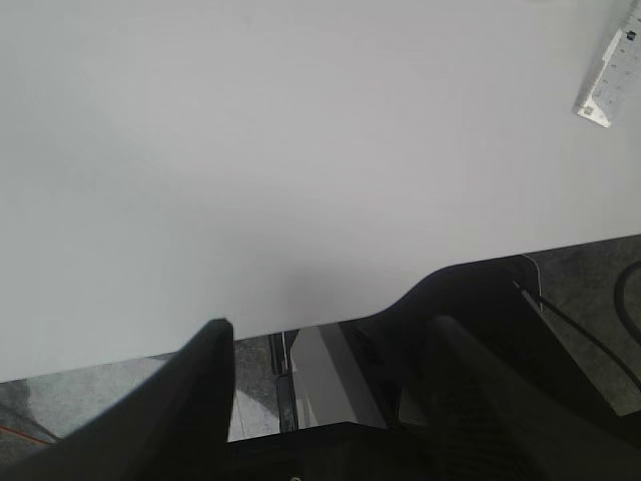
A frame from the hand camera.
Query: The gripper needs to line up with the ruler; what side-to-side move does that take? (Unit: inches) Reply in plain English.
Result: Probably 7.2 inches right.
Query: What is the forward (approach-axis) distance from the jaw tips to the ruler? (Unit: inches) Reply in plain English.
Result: That'd be 9.3 inches.
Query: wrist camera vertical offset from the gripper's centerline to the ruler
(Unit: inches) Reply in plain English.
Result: Nudge it 1.3 inches up.
